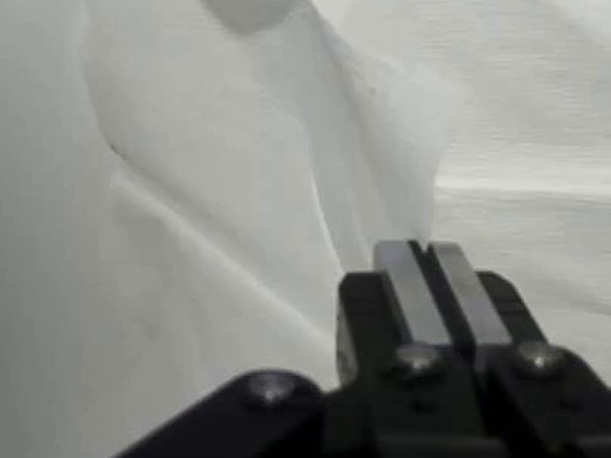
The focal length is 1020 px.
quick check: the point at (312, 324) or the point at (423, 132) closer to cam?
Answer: The point at (423, 132)
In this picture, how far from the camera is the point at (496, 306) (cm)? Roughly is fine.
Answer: 15 cm
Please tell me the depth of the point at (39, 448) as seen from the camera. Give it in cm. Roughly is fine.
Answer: 42 cm
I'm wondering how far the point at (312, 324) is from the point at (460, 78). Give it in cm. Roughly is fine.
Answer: 10 cm
